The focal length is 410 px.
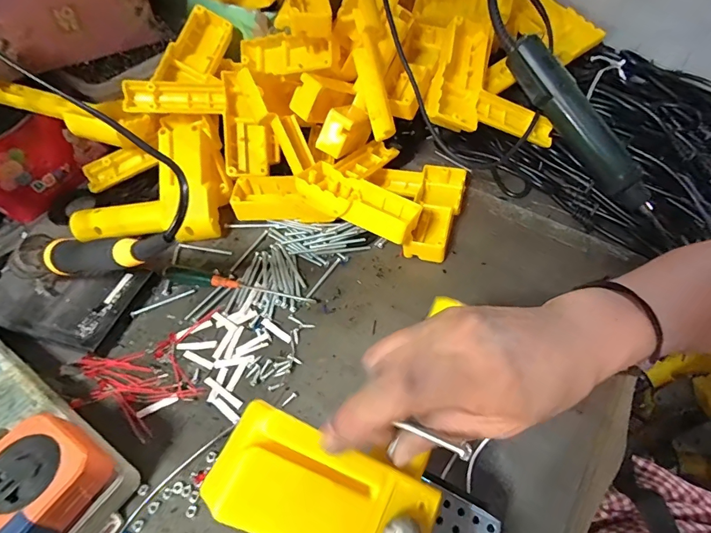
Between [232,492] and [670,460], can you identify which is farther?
[670,460]

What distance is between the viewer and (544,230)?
41.9cm

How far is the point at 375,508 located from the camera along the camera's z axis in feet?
0.593

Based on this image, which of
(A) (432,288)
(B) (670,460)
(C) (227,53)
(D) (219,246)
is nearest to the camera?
(A) (432,288)

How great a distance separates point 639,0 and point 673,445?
34.01 inches

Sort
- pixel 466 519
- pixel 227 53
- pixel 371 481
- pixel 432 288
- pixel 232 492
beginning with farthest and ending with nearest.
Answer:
pixel 227 53 → pixel 432 288 → pixel 466 519 → pixel 371 481 → pixel 232 492

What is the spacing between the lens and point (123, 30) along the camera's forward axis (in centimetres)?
51.8

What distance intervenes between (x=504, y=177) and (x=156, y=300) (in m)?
0.395

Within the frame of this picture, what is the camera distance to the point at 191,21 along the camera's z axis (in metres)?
0.493

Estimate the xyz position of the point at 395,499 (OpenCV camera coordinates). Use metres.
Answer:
(0.019, 0.108, 0.187)

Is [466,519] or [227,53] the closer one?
[466,519]

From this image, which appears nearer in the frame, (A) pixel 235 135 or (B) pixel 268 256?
(B) pixel 268 256

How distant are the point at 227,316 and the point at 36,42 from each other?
35.9 centimetres

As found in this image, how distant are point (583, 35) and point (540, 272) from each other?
29.7cm

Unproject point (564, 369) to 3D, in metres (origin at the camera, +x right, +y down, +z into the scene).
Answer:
(0.093, 0.046, 0.173)

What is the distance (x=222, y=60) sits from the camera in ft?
1.678

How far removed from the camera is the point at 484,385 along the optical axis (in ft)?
0.513

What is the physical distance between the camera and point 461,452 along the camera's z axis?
0.166m

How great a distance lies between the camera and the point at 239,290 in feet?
1.304

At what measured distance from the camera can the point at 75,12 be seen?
1.557 feet

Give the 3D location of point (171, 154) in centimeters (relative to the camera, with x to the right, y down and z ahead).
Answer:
(-18.4, -11.3, 43.6)

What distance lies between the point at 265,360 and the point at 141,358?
10.9 cm

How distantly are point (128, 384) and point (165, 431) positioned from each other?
5.6 cm
